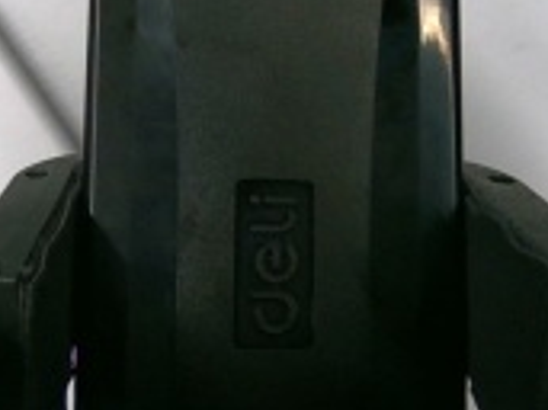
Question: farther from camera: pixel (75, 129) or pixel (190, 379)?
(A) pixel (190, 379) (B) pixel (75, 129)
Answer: B

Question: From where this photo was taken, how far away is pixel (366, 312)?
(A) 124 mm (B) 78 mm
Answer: B

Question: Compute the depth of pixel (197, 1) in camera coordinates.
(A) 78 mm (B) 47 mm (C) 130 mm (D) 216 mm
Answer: A

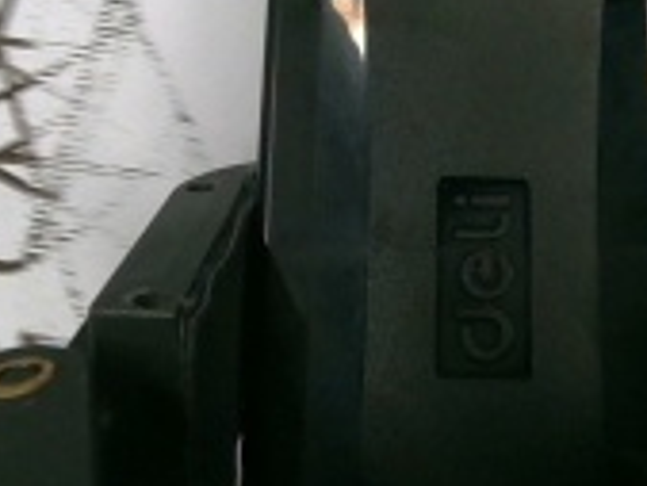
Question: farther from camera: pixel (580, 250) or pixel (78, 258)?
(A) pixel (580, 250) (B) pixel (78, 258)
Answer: B

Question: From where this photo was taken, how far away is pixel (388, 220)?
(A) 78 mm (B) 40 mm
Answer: A

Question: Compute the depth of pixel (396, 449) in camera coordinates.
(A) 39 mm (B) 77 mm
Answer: B

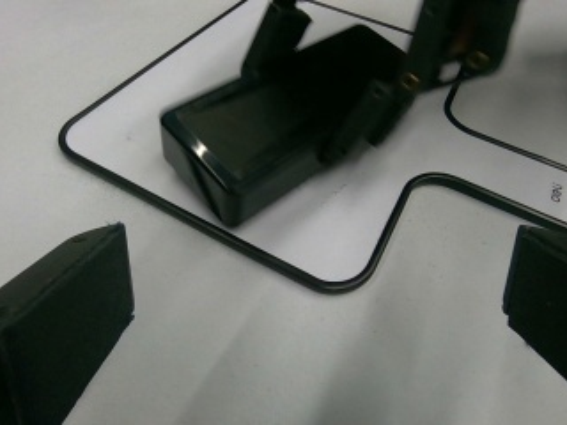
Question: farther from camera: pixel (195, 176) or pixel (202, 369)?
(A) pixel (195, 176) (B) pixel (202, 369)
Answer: A

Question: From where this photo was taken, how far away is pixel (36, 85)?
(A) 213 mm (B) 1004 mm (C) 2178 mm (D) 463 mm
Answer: A

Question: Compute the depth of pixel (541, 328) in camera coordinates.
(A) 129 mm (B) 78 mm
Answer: B

